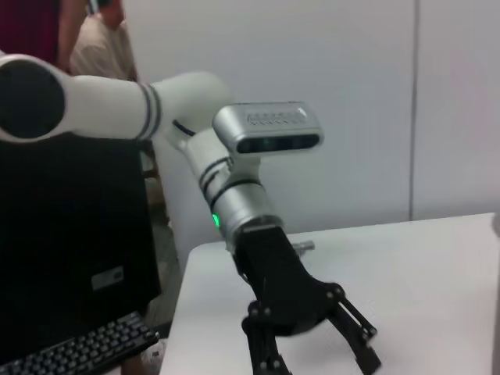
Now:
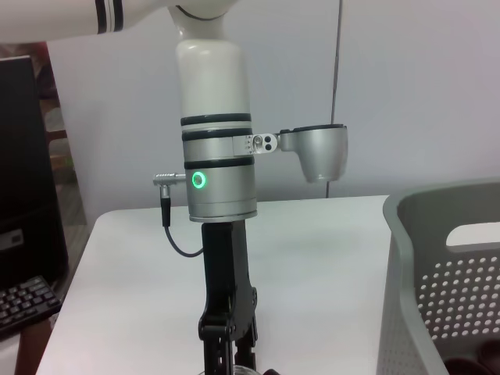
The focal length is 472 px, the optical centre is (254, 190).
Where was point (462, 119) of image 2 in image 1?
out of view
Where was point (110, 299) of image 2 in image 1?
[212, 329]
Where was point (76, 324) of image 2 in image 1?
[184, 353]
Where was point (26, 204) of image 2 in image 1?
[126, 242]
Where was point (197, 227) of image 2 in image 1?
hidden
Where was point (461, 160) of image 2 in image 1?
out of view
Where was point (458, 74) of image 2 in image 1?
out of view
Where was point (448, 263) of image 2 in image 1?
out of view
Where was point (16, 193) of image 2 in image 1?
[117, 232]
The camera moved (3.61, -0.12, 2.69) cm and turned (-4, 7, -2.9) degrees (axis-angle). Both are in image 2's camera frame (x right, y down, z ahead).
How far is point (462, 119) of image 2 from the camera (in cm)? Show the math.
Same point in image 1: out of view, so can't triangulate
Estimated depth ≈ 72.7 cm
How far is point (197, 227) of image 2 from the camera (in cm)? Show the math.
Same point in image 1: hidden, so can't triangulate
Estimated depth ≈ 67.3 cm
